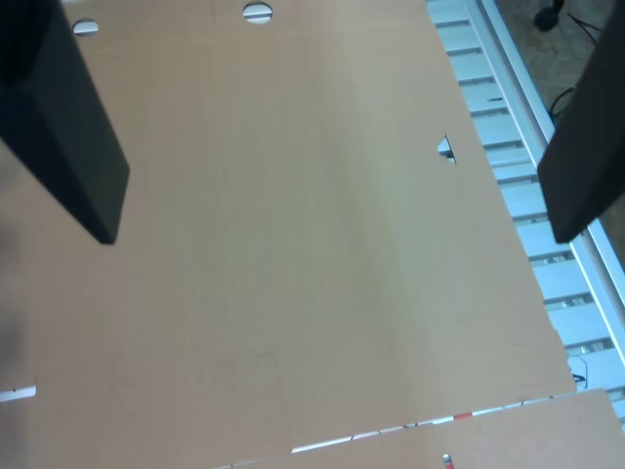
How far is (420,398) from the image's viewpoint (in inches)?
17.98

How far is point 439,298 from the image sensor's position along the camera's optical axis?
494 mm

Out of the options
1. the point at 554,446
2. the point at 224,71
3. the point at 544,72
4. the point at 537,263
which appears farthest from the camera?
the point at 544,72

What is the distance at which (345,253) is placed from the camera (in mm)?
508

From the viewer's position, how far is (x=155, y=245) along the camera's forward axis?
50.0cm

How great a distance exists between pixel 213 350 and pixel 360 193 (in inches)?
7.37

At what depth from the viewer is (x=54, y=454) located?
1.384ft

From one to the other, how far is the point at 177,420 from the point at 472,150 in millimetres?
348

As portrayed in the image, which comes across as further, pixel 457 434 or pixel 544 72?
pixel 544 72

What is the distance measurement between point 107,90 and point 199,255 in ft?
0.644

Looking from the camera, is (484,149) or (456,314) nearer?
(456,314)

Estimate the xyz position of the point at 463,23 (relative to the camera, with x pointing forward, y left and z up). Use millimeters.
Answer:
(648, -158, 223)

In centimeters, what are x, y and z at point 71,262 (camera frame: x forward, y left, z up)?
(48.9, 19.6, -2.3)

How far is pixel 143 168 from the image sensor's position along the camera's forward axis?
534mm

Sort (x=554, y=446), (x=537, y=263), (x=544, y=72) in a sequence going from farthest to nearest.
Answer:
(x=544, y=72) > (x=537, y=263) > (x=554, y=446)

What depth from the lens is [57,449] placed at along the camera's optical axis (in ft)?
1.389

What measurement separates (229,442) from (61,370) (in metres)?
0.136

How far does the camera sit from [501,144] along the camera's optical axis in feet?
1.881

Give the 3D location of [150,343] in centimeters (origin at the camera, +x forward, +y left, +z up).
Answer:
(46.2, 12.5, -8.4)

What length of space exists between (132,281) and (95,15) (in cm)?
30.0

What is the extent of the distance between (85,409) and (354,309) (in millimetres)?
212

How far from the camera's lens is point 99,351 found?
45.7 cm
